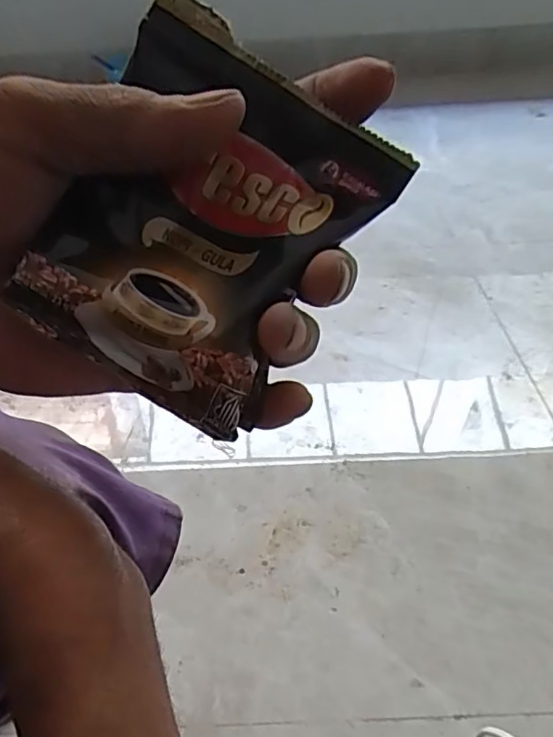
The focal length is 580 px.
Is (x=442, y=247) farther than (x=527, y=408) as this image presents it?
Yes

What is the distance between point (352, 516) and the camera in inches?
26.23

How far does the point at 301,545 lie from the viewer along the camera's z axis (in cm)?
63.9

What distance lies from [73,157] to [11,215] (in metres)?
0.026

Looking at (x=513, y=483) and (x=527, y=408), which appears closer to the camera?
(x=513, y=483)

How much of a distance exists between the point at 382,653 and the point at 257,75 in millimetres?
533

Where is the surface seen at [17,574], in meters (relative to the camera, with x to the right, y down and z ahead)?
(-0.066, 0.052, 0.136)

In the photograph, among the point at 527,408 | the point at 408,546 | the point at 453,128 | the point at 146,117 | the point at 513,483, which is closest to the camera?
the point at 146,117

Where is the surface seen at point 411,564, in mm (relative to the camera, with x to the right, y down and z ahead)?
(146, 217, 624)

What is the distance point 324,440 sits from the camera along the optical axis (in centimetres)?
75.6

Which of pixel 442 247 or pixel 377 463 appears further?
pixel 442 247

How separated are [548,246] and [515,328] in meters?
0.246

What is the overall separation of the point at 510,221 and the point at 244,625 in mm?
919

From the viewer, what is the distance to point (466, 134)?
1.463 m

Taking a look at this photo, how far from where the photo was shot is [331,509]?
672 mm

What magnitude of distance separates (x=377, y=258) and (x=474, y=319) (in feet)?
0.701

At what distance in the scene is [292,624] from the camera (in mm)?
564

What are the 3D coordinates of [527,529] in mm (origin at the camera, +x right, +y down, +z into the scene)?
(282, 185, 662)

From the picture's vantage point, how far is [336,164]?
17.5 centimetres

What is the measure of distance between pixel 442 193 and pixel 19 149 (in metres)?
1.195

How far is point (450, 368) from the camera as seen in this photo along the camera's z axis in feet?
2.861

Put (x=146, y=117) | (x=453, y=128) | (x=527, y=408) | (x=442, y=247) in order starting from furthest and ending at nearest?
(x=453, y=128), (x=442, y=247), (x=527, y=408), (x=146, y=117)

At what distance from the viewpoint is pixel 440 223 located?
1167mm
